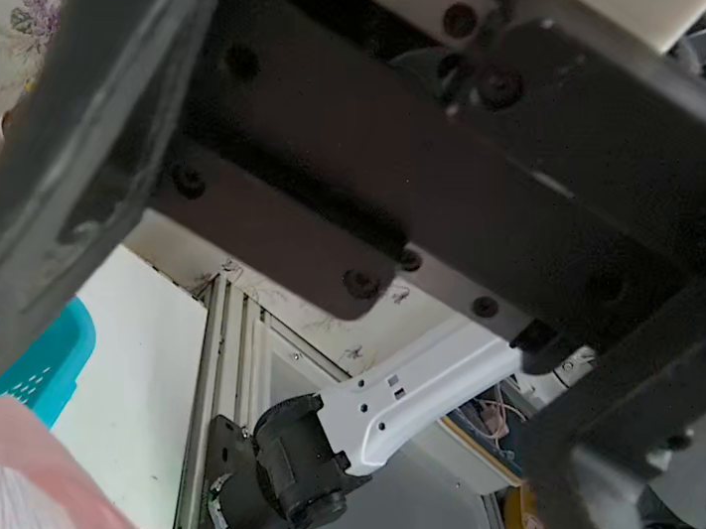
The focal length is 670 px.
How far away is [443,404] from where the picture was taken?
50.3 cm

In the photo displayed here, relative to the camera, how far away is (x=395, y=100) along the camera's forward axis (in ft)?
0.387

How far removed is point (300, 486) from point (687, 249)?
44.3 cm

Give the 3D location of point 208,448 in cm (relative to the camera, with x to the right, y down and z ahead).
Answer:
(-14.2, 16.6, 62.2)

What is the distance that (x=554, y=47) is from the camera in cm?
10.6

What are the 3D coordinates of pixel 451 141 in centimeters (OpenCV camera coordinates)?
(1.6, -2.0, 12.2)

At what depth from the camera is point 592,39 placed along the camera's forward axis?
0.107m

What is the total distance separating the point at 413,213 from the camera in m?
0.132

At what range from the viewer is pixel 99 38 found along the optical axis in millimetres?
76

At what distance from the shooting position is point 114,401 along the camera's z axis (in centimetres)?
56.8

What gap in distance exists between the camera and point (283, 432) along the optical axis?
1.771 feet

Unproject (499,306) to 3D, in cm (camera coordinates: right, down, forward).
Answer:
(3.0, 0.9, 14.7)

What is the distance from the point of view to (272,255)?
13.4 cm
